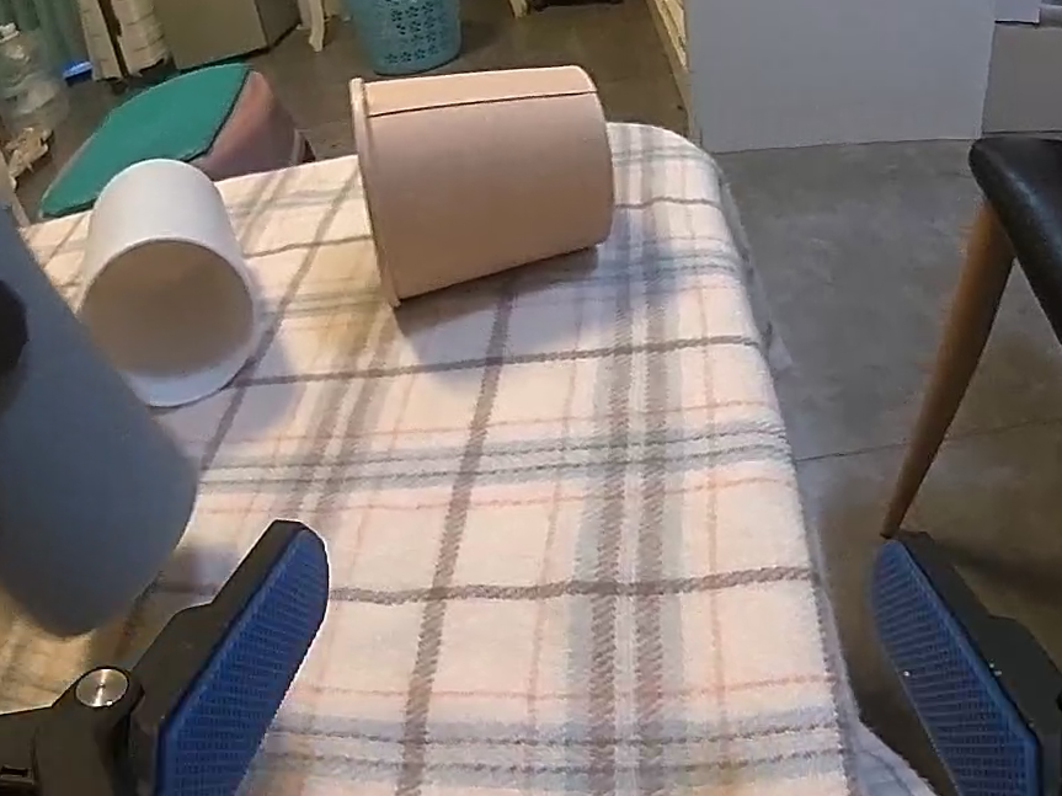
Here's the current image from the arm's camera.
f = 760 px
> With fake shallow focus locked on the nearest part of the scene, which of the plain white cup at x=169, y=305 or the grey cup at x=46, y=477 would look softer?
the plain white cup
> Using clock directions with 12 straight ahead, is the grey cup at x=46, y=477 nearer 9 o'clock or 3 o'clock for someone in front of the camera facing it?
3 o'clock
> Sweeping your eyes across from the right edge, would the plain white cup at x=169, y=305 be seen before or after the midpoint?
after
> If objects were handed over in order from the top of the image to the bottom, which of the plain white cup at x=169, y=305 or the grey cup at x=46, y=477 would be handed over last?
the grey cup
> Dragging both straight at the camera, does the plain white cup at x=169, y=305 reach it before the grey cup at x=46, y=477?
no
